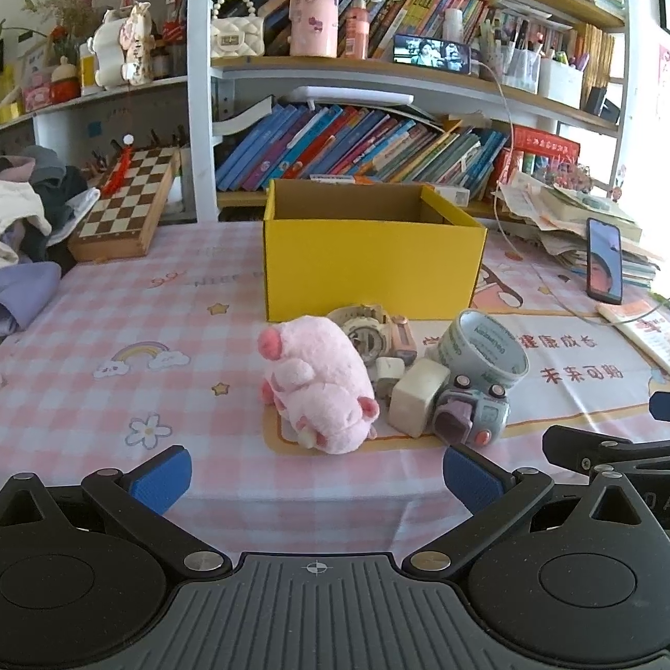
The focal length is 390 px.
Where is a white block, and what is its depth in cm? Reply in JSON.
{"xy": [416, 399], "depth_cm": 28.0}
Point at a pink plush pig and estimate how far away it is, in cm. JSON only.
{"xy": [317, 386], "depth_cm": 26.2}
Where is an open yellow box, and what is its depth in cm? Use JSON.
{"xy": [372, 269], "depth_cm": 39.4}
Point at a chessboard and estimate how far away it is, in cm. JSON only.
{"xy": [128, 204], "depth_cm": 57.9}
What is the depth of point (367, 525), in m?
0.270
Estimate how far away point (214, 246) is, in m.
0.606
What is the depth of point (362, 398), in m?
0.264
